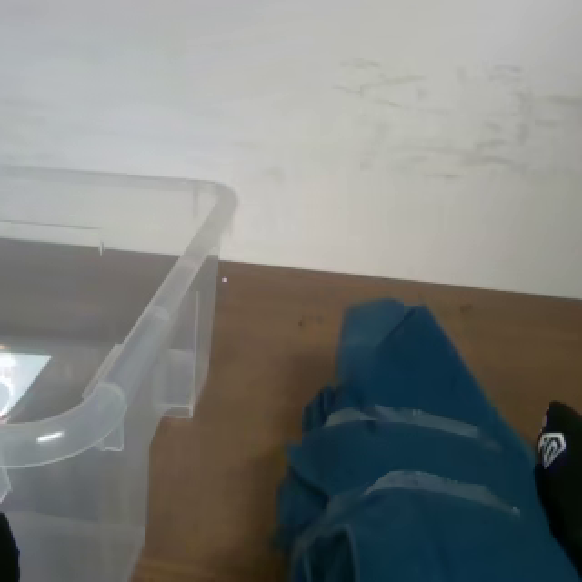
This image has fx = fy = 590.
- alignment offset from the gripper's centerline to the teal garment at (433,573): right 5 cm, down 9 cm
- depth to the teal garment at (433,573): 20 cm
